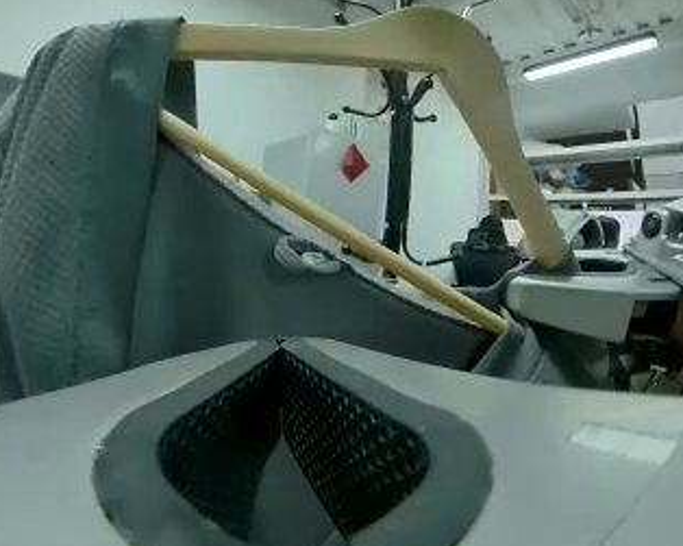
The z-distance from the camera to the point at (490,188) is 334.8 cm.
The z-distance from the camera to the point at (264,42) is 14.7 cm.
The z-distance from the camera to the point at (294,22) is 171.8 cm.
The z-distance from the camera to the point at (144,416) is 7.1 cm.
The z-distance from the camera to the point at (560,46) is 245.3 cm.
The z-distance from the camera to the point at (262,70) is 165.6 cm.
